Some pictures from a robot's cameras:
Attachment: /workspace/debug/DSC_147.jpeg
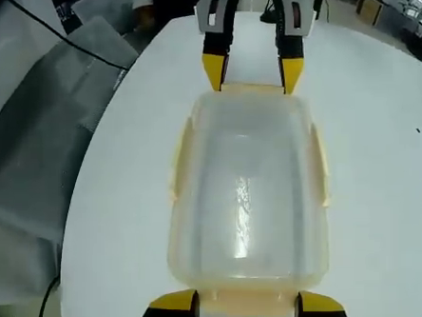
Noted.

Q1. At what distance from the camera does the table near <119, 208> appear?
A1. Approx. 22.0cm.

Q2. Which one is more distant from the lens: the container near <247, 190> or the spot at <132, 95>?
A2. The spot at <132, 95>.

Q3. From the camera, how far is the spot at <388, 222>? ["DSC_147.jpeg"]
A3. Approx. 16.0cm.

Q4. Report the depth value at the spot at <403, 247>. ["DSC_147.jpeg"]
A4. Approx. 13.9cm.

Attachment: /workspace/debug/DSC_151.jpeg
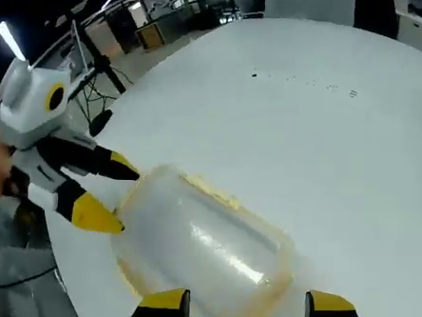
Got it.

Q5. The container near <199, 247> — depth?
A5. Approx. 21.7cm.

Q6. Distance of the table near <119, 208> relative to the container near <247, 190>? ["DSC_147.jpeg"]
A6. Approx. 15.3cm.

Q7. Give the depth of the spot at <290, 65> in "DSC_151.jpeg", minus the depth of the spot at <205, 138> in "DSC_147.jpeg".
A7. 17.4cm.

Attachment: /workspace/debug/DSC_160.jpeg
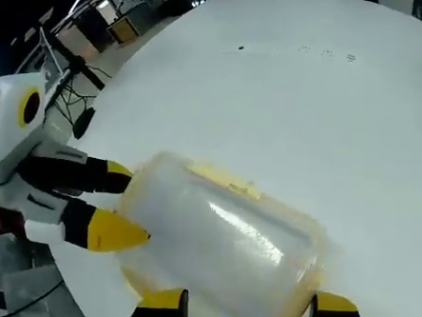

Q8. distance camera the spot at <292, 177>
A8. Approx. 19.7cm.

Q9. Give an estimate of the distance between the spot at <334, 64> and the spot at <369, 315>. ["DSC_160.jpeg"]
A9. Approx. 34.8cm.

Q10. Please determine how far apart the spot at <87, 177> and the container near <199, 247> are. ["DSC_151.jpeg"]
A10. Approx. 35.8cm.

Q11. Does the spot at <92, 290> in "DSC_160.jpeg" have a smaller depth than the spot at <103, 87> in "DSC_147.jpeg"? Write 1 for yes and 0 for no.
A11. 1

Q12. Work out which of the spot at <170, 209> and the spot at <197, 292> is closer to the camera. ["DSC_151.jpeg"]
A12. The spot at <197, 292>.

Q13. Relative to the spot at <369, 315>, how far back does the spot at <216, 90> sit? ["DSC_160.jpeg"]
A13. Approx. 22.4cm.

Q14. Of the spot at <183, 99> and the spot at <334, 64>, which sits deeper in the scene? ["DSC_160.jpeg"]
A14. The spot at <183, 99>.

